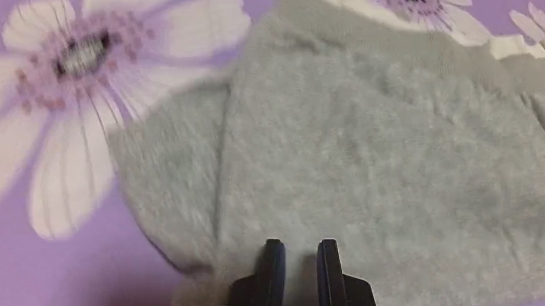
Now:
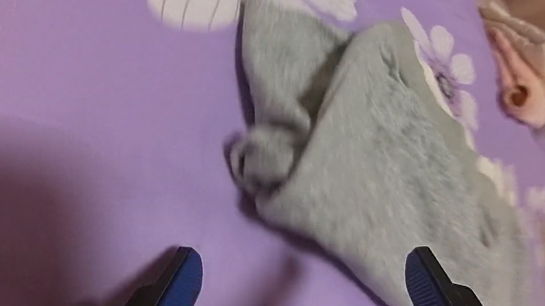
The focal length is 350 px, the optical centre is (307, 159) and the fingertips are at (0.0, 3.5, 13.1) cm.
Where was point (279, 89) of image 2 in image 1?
[190, 211]
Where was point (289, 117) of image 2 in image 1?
[205, 245]
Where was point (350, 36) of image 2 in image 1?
[235, 65]
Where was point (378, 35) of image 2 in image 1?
[261, 35]
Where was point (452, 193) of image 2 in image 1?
[481, 120]
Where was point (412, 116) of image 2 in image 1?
[367, 77]
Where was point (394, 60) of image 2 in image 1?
[303, 38]
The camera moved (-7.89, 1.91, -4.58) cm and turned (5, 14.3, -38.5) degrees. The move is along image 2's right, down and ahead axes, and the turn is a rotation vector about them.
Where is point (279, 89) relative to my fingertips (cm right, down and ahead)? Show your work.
Same point in image 1: (190, 211)
Lens distortion: small
Without the rotation = (190, 211) rotated by (-5, -14.3, 38.5) degrees = (68, 122)
Parallax in x = 68 - 279 = -211 px
Pixels from centre = 68 - 307 = -239 px
Depth = (focal length × move right - pixels from centre × move ahead) / parallax = (350 × (-7.89) - (-239) × (-4.58)) / (-211) = (-2761.5 - 1094.62) / (-211) = -3856.12 / (-211) = 18.3 cm
Right of the camera = (x - centre x) × depth / focal length = (279 - 307) × 18.3 / 350 = -1.5 cm
Down from the camera = (y - centre y) × depth / focal length = (89 - 159) × 18.3 / 350 = -3.7 cm
Offset = (right, down, depth) - fingertips = (-1.5, -3.7, 18.3) - (0.0, 3.5, 13.1) = (-1.5, -7.2, 5.2) cm
Is that point where the fingertips would close? no
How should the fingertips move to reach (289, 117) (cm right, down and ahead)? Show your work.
Same point in image 1: (205, 245)
Lens distortion: small
Without the rotation = (205, 245) rotated by (-5, -14.3, 38.5) degrees = (55, 163)
Parallax in x = 55 - 289 = -234 px
Pixels from centre = 55 - 307 = -252 px
Depth = (focal length × move right - pixels from centre × move ahead) / parallax = (350 × (-7.89) - (-252) × (-4.58)) / (-234) = (-2761.5 - 1154.16) / (-234) = -3915.66 / (-234) = 16.7 cm
Right of the camera = (x - centre x) × depth / focal length = (289 - 307) × 16.7 / 350 = -0.9 cm
Down from the camera = (y - centre y) × depth / focal length = (117 - 159) × 16.7 / 350 = -2.0 cm
Offset = (right, down, depth) - fingertips = (-0.9, -2.0, 16.7) - (0.0, 3.5, 13.1) = (-0.9, -5.5, 3.6) cm
Is that point where the fingertips would close? no
